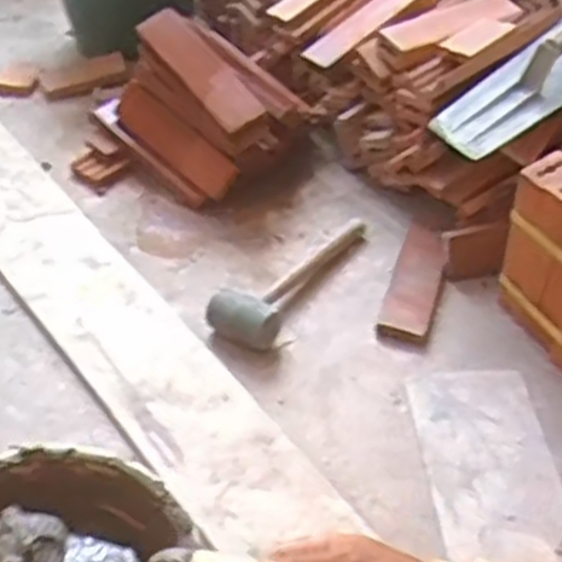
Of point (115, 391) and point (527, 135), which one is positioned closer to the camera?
point (115, 391)

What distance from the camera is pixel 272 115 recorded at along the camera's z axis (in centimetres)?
135.3

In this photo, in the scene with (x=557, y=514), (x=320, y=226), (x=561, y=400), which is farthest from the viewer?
(x=320, y=226)

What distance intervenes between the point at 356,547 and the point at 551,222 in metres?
0.604

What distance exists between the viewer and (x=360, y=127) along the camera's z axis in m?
1.415

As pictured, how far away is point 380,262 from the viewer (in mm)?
1304

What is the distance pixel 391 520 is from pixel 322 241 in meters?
0.473

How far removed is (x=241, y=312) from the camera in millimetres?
1176

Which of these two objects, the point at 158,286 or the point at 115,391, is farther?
the point at 158,286

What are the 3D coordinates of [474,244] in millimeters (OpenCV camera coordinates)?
(269, -51, 1287)

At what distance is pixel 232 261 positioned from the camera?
1289mm

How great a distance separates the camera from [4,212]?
1333mm

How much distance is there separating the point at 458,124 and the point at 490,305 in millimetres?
243

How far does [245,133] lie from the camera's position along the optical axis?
135.7cm

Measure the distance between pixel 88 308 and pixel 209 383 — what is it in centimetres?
20.4

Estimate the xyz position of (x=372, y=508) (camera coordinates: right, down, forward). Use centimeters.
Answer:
(10.0, 25.1, 101.9)

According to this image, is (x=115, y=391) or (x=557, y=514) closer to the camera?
(x=557, y=514)

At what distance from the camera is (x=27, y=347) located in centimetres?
116.5

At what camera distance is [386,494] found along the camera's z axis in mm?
1025

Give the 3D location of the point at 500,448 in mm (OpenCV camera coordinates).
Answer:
(252, 193, 1061)

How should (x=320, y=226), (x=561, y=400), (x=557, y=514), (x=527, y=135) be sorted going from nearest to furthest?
1. (x=557, y=514)
2. (x=561, y=400)
3. (x=527, y=135)
4. (x=320, y=226)

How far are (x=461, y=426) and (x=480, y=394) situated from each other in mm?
51

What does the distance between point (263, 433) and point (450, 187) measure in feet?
1.582
